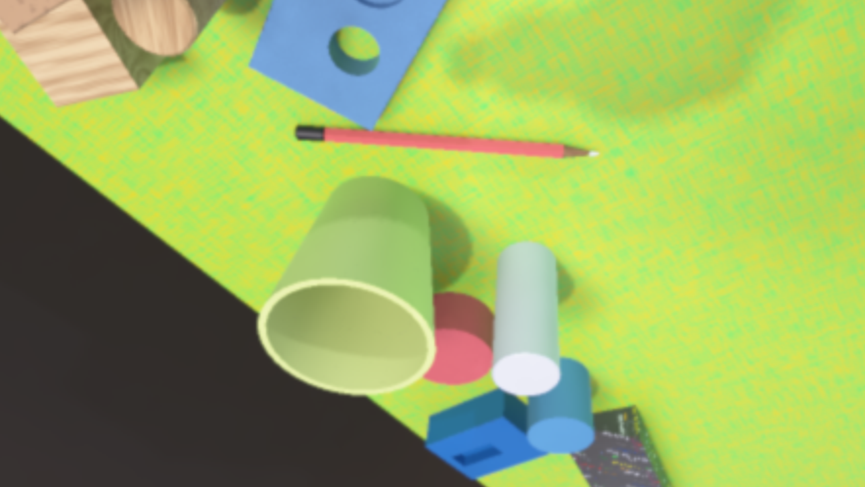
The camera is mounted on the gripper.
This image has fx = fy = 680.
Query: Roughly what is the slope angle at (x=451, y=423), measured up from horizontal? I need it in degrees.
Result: 90
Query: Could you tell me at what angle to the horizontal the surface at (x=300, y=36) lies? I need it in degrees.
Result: 0
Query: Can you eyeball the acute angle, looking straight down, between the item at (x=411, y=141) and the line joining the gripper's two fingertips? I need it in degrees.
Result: 2
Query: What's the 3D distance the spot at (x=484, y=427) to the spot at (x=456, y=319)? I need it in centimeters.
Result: 10
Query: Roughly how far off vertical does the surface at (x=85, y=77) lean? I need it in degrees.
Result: 90
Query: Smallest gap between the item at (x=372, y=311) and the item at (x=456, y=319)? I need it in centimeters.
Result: 3
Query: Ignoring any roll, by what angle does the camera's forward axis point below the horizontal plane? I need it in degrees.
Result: 48
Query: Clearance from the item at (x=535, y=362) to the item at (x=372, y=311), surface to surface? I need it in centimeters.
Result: 3
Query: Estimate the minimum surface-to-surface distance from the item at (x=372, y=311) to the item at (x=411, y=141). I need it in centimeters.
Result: 2
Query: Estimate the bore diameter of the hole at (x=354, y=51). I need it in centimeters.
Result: 2
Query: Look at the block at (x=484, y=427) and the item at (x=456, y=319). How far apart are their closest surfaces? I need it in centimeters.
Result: 4
